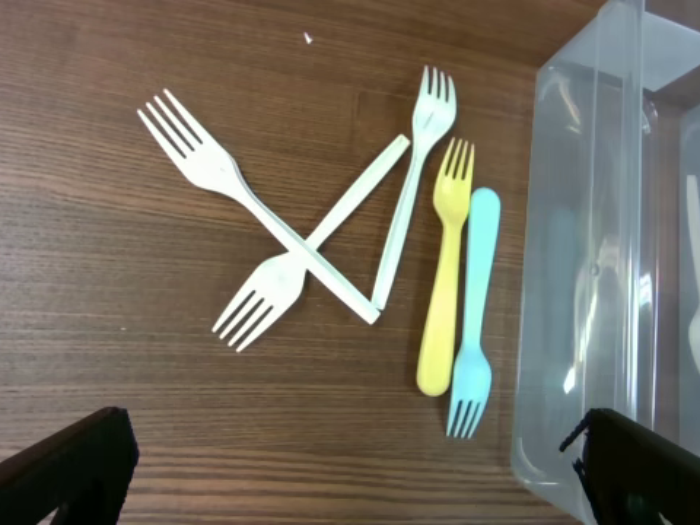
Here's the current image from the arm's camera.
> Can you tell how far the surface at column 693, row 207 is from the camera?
About 361 millimeters from the camera.
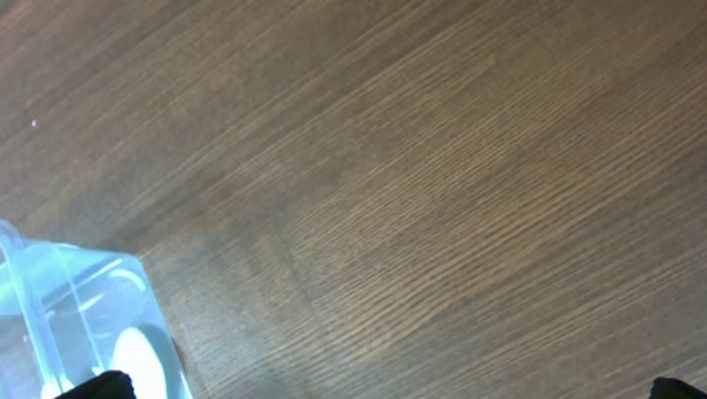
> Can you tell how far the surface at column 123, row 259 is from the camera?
About 360 millimeters from the camera.
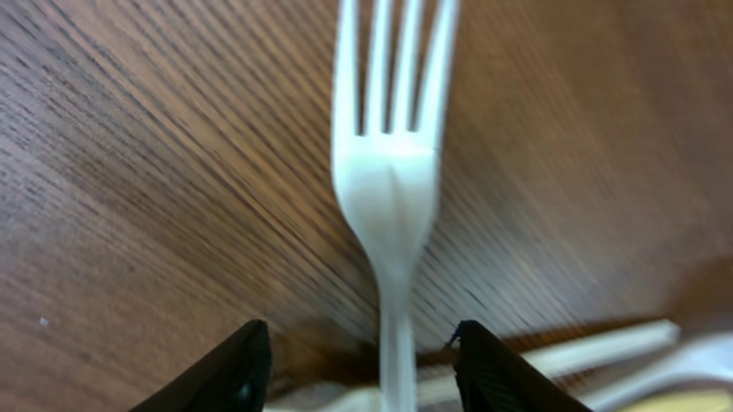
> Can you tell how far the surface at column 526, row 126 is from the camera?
About 98 millimeters from the camera.
